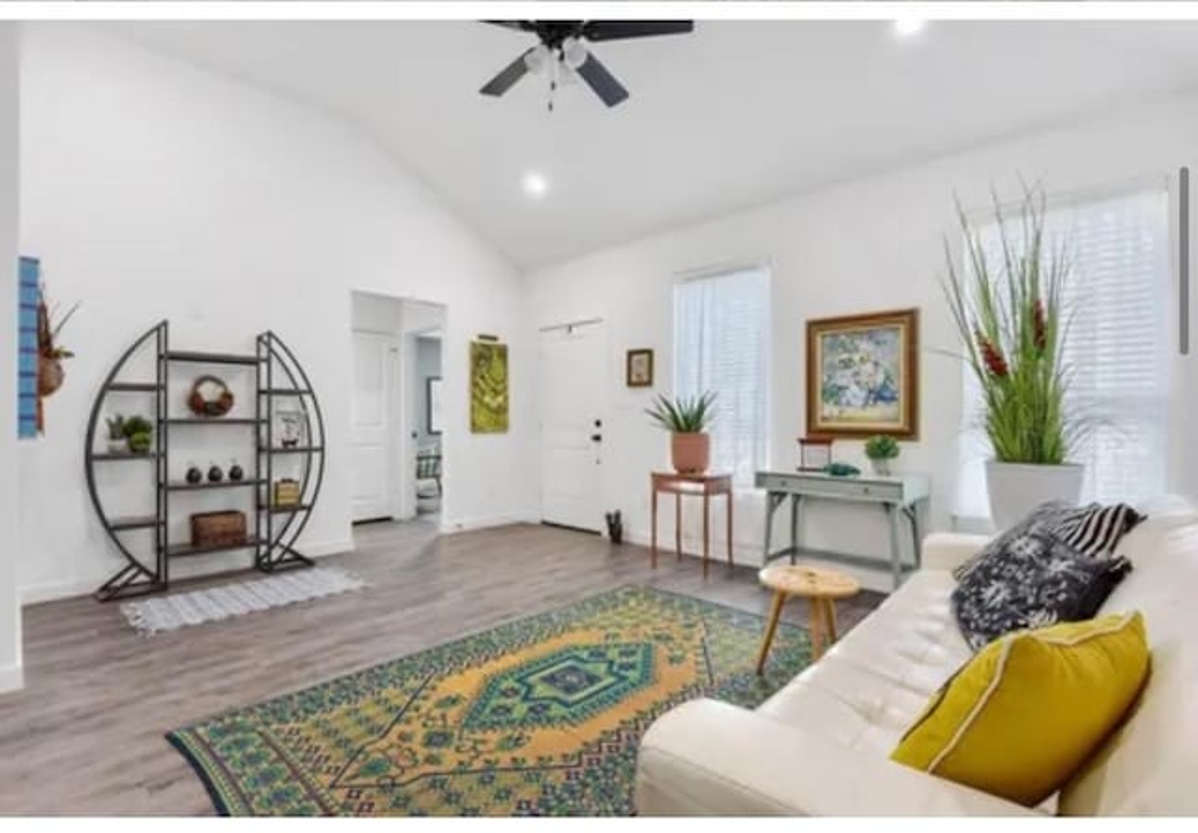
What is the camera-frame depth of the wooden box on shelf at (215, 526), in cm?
412.5
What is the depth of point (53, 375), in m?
3.35
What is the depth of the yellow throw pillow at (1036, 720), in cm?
92.1
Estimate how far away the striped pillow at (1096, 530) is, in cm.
186.7
